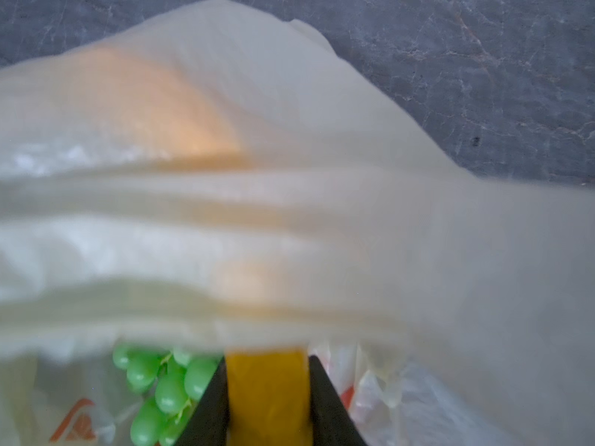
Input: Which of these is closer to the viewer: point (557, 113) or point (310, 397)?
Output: Point (310, 397).
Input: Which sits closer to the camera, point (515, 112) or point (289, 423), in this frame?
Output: Point (289, 423).
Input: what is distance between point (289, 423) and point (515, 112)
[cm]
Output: About 29.4 centimeters.
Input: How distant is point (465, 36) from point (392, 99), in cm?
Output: About 9.2 centimeters.
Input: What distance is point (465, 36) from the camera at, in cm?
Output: About 24.6 centimeters.
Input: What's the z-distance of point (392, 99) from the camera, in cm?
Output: About 23.0 centimeters.
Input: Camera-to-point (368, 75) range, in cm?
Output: About 23.1 centimeters.
